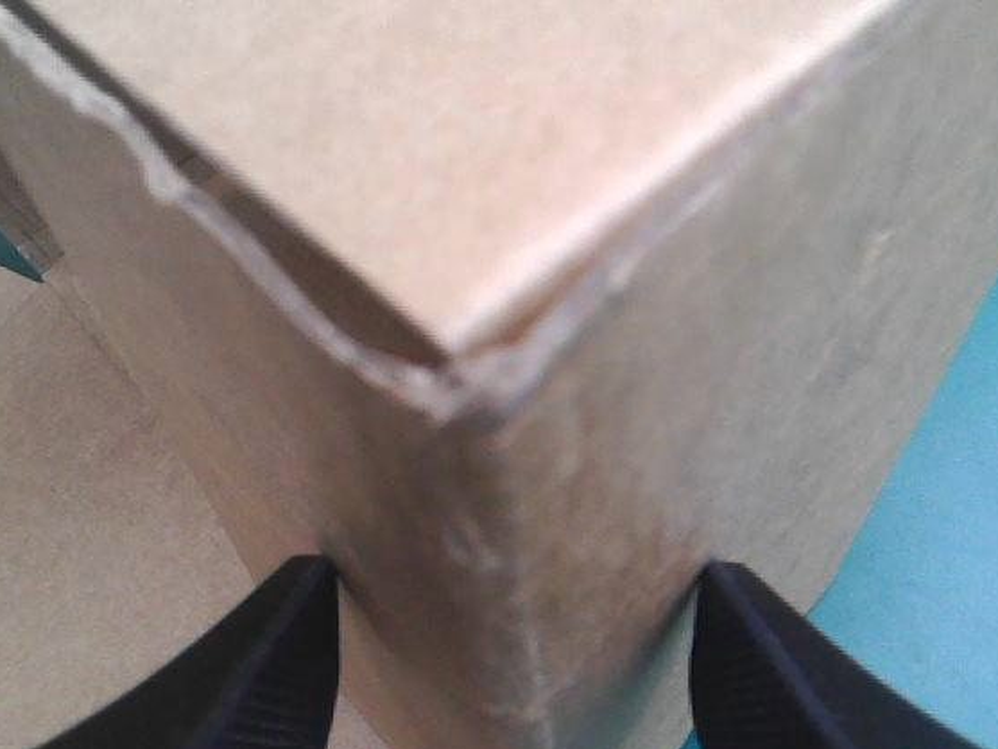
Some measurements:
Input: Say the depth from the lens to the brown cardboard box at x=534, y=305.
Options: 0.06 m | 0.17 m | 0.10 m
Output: 0.06 m
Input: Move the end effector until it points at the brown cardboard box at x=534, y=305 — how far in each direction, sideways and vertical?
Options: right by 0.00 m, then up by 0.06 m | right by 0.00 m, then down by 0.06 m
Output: right by 0.00 m, then up by 0.06 m
